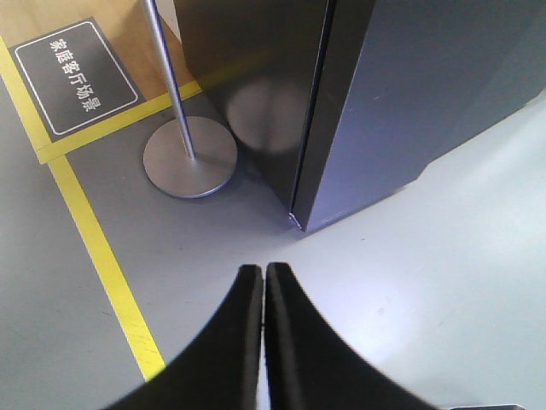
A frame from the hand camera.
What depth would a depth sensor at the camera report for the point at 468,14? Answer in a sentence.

The camera is 61.8 cm from the point at 468,14.

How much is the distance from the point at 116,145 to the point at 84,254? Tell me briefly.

Straight line: 33.3 cm.

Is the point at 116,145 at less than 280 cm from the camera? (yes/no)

Yes

